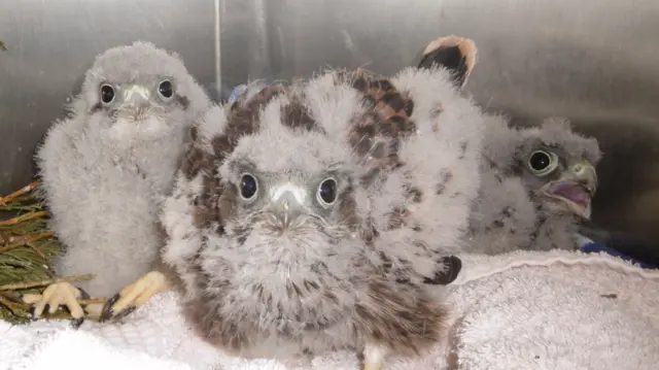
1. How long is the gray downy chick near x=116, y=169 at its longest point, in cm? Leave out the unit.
16.0
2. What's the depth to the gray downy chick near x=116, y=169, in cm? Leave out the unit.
56.9
